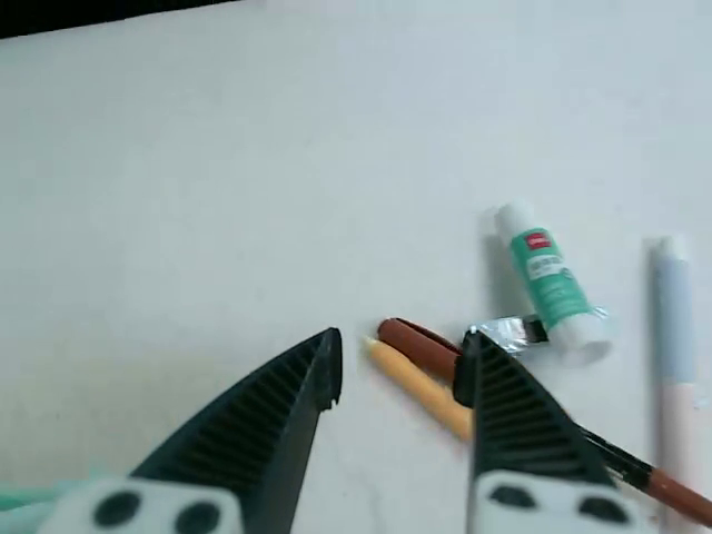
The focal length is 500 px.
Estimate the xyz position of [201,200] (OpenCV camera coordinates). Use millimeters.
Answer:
(-92, -37, 279)

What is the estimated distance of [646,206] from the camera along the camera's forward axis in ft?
0.87

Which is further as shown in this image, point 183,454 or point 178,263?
point 178,263

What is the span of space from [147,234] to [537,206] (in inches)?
8.26

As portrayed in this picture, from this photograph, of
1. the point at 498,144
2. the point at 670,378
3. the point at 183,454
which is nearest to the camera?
the point at 183,454

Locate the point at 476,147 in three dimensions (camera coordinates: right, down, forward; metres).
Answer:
(0.063, -0.069, 0.288)

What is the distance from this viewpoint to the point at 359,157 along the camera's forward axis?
11.34 inches

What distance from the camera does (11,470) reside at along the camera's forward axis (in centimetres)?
21.9

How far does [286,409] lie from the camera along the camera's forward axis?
0.10 meters

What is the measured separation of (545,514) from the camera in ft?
0.26

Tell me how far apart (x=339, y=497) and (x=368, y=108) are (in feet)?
0.71

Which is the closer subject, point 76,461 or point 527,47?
point 76,461

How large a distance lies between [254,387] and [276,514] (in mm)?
26

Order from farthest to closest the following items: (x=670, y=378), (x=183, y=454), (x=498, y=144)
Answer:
1. (x=498, y=144)
2. (x=670, y=378)
3. (x=183, y=454)

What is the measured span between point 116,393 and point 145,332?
0.03 m

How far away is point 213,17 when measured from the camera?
13.70 inches

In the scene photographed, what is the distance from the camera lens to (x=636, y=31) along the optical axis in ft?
1.06

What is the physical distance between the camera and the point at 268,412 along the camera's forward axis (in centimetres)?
10.1

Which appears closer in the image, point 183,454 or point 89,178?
point 183,454

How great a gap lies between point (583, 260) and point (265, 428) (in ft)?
0.67

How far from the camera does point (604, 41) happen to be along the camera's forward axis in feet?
1.05

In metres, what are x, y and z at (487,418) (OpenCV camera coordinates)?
(0.025, 0.031, 0.104)

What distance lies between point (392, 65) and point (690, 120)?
17.8 centimetres
